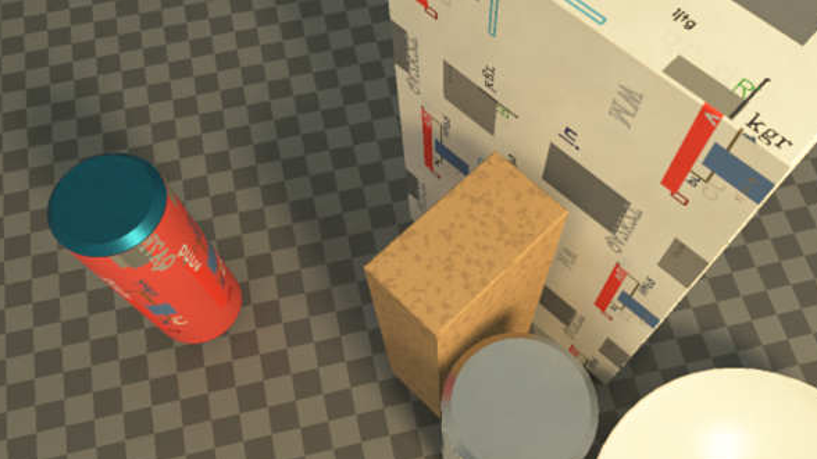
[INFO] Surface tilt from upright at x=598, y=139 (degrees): 0
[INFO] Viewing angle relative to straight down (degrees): 27
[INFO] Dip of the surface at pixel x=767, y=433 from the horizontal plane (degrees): 31
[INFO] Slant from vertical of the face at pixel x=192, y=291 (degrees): 0
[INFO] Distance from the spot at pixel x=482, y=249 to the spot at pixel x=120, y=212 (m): 0.16
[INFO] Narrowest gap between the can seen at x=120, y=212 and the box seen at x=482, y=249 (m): 0.10
